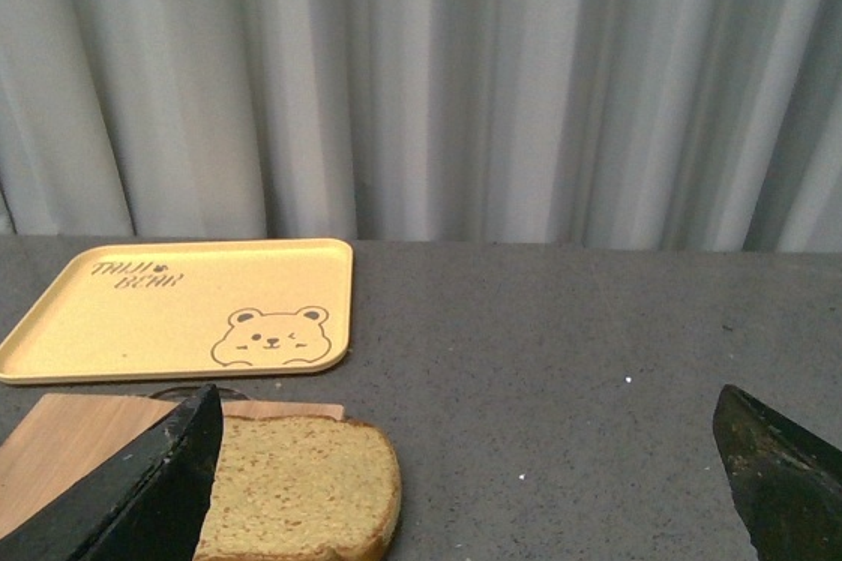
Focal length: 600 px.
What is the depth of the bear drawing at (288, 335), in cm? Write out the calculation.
Real size ≈ 9.5 cm
Opposite edges: (222, 337), (324, 335)
Size in the image = √((324 − 222)² + (337 − 335)²) = 102 px
Distance = focal length × real size ÷ size in the image = 600 × 9.5 ÷ 102 = 55.9 cm
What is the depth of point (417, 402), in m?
0.482
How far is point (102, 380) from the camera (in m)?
0.510
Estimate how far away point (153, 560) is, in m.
0.078
